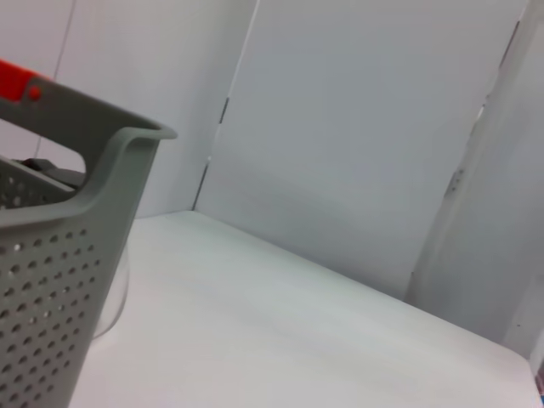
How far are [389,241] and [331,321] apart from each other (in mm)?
247

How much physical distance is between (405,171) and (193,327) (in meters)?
0.453

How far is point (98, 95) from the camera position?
1.928 ft

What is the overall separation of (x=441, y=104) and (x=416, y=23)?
12.6cm

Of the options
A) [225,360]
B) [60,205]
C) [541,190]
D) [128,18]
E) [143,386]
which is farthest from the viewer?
[541,190]

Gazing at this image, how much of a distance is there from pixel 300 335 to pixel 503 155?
0.438 meters

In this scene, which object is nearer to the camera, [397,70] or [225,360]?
[225,360]

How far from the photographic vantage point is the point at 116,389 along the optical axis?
367 millimetres

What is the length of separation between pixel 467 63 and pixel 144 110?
0.467 meters

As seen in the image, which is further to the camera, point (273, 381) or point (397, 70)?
point (397, 70)

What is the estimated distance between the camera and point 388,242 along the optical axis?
0.817m

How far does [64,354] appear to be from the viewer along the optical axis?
271 mm

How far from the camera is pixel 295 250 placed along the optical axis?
0.862 metres

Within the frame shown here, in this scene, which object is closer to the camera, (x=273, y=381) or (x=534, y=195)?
(x=273, y=381)

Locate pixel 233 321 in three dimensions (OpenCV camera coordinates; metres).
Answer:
(-0.034, 0.117, 0.530)

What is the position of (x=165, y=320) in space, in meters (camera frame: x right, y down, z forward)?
(-0.094, 0.106, 0.487)

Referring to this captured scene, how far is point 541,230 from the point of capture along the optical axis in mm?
761

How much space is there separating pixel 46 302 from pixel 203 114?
61.4 cm

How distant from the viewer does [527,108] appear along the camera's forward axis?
29.77 inches

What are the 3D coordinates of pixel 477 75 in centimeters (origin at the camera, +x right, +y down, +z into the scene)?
(30.7, -19.3, 76.1)

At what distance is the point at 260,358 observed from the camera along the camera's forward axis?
0.475 meters

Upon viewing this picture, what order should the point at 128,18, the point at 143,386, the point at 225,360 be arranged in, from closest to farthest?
the point at 143,386 → the point at 225,360 → the point at 128,18

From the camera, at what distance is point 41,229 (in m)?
0.212
